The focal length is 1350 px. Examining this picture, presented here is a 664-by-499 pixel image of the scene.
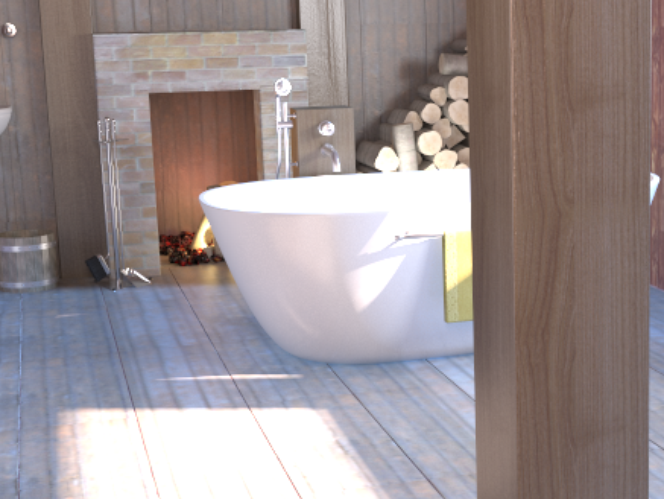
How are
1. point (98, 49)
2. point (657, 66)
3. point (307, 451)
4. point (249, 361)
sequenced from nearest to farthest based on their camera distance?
point (307, 451), point (249, 361), point (657, 66), point (98, 49)

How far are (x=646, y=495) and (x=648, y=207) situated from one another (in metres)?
0.54

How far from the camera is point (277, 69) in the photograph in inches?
294

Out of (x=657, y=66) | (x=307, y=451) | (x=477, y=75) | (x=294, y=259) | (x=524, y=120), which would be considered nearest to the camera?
(x=524, y=120)

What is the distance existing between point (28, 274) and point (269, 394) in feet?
8.28

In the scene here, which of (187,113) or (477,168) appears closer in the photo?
(477,168)

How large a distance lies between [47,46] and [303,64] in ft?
4.38

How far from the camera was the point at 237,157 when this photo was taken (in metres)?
8.88

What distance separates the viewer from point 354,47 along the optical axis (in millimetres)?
7734

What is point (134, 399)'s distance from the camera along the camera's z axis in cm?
508

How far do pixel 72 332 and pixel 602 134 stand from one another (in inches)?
169

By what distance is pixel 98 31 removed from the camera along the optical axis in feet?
24.4

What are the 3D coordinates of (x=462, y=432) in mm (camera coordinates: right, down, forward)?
(436, 612, 4472)

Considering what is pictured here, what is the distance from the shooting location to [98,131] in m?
7.43

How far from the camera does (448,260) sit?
5136 mm

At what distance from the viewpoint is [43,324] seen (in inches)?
252

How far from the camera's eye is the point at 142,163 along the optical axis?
24.2 ft

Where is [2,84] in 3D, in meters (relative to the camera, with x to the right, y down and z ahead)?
(-1.72, -0.87, 7.38)

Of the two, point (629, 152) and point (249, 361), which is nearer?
point (629, 152)

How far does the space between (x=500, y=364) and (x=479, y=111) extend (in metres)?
0.46

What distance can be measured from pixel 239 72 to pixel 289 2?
0.54 metres

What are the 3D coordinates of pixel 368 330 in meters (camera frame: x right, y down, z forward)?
(0.14, 0.32, 5.27)

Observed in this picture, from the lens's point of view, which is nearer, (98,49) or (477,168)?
(477,168)
